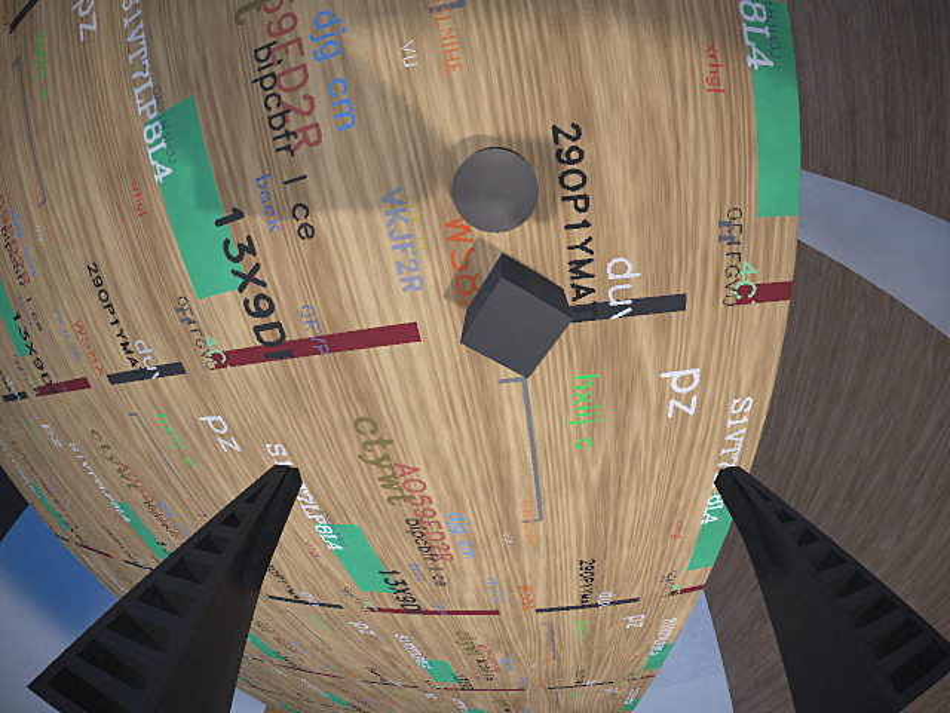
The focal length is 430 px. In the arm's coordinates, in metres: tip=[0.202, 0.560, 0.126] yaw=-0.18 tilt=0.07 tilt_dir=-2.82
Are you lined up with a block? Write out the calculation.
Block: pixel (515, 317)
Spot straight below the gripper: (514, 303)
Offset right in the image ≈ 0.001 m
Offset up in the image ≈ -0.006 m
Image right, in the arm's axes = (cos(yaw), sin(yaw)) = (cos(-0.18), sin(-0.18)) = (0.984, -0.179)
Image up, in the arm's axes = (-sin(yaw), cos(yaw)) = (0.179, 0.984)
Move = offset right * image right + offset up * image up = 0.001 * (0.984, -0.179) + (-0.006) * (0.179, 0.984) = (0.000, -0.006) m
New position = tip + move = (0.202, 0.560) + (0.000, -0.006) = (0.202, 0.554) m
Distance to move = sqrt(0.000^2 + (-0.006)^2) = 0.006 m
Lined up (within 0.02 m)? 0.006 < 0.02, so yes
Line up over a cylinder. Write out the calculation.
Cylinder: pixel (495, 190)
Spot straight below the gripper: (514, 303)
Offset right in the image ≈ -0.010 m
Offset up in the image ≈ 0.044 m
Image right, in the arm's axes = (cos(yaw), sin(yaw)) = (cos(-0.18), sin(-0.18)) = (0.984, -0.179)
Image up, in the arm's axes = (-sin(yaw), cos(yaw)) = (0.179, 0.984)
Move = offset right * image right + offset up * image up = -0.010 * (0.984, -0.179) + 0.044 * (0.179, 0.984) = (-0.002, 0.045) m
New position = tip + move = (0.202, 0.560) + (-0.002, 0.045) = (0.200, 0.605) m
Distance to move = sqrt((-0.002)^2 + 0.045^2) = 0.045 m
Already lined up (within 0.02 m)? 0.045 >= 0.02, so no
